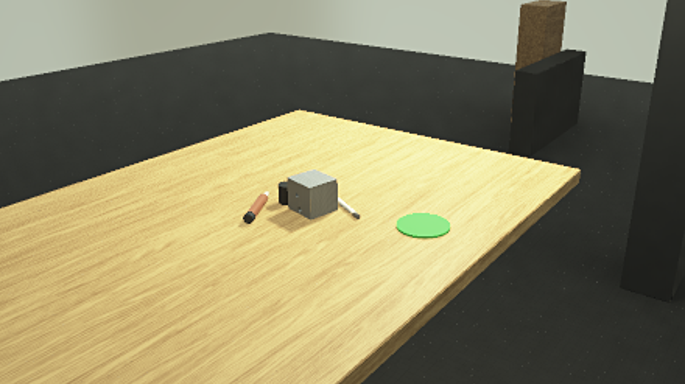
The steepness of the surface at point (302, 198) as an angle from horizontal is 90 deg.
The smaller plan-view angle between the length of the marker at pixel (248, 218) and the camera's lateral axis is 80 deg.
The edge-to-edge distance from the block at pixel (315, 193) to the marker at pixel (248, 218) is 4.0 cm.
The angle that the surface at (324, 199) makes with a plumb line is 0 deg.
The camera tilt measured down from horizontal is 23 deg.
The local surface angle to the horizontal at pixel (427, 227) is 1 deg.
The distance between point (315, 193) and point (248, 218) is 11.3 cm.
